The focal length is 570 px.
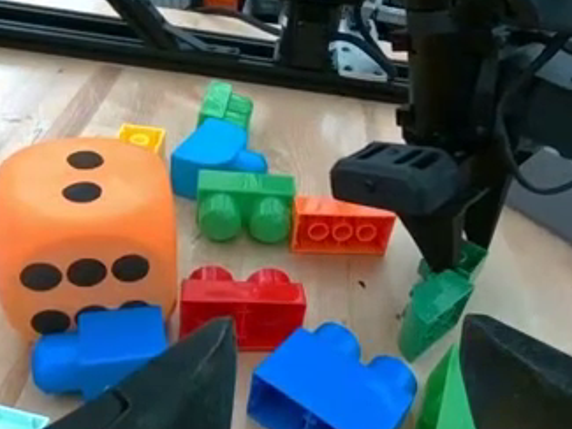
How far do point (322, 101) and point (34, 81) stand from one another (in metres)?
0.266

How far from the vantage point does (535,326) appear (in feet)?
1.131

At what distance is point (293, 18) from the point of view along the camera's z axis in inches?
21.58

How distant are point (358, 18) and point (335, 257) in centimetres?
28.9

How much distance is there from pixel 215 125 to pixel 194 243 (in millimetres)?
104

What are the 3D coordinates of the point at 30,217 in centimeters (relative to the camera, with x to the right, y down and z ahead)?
(-10.8, 0.1, 24.2)

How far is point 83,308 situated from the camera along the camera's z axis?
0.263 meters

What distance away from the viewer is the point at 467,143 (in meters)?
0.298

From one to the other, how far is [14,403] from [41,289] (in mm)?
56

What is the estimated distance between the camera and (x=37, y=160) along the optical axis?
10.69 inches

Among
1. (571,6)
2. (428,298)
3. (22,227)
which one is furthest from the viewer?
(428,298)

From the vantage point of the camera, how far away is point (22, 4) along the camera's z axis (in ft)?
1.949

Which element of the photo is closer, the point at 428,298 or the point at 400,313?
the point at 428,298

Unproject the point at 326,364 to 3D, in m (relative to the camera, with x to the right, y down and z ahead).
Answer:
(0.019, 0.069, 0.260)

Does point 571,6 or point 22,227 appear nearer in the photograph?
point 571,6

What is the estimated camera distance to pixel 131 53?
56.1cm

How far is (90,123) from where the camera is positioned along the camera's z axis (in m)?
0.469

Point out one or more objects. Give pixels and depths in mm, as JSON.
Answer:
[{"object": "blue block", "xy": [330, 391], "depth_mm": 248}]
